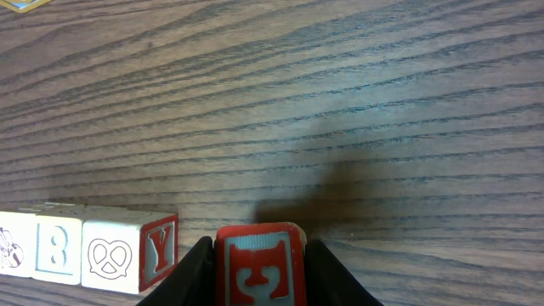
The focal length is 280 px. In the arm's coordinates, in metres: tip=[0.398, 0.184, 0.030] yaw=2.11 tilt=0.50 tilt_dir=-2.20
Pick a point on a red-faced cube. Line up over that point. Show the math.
Red-faced cube: pixel (259, 247)
Going straight down, the gripper lands at: (268, 253)
Gap right in the image: about 0.000 m
Gap up in the image: about 0.006 m
Image right, in the arm's axes = (cos(yaw), sin(yaw)) = (cos(2.11), sin(2.11)) = (-0.513, 0.858)
Image up, in the arm's axes = (-sin(yaw), cos(yaw)) = (-0.858, -0.513)
Move = gap right * image right + gap up * image up = 0.000 * (-0.513, 0.858) + 0.006 * (-0.858, -0.513) = (-0.005, -0.003) m
New position = tip + move = (0.398, 0.184) + (-0.005, -0.003) = (0.393, 0.181) m
Length of the move = sqrt((-0.005)^2 + (-0.003)^2) = 0.006 m
Lined up before moving (within 0.02 m)? 0.006 < 0.02, so yes
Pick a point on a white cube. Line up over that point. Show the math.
White cube: pixel (129, 249)
Going straight down, the gripper lands at: (268, 253)
Gap right in the image: about -0.064 m
Gap up in the image: about -0.007 m
Image right, in the arm's axes = (cos(yaw), sin(yaw)) = (cos(2.11), sin(2.11)) = (-0.513, 0.858)
Image up, in the arm's axes = (-sin(yaw), cos(yaw)) = (-0.858, -0.513)
Move = gap right * image right + gap up * image up = -0.064 * (-0.513, 0.858) + (-0.007) * (-0.858, -0.513) = (0.039, -0.051) m
New position = tip + move = (0.398, 0.184) + (0.039, -0.051) = (0.437, 0.133) m
Length of the move = sqrt(0.039^2 + (-0.051)^2) = 0.064 m
Lined up before moving (within 0.02 m)? 0.064 >= 0.02, so no
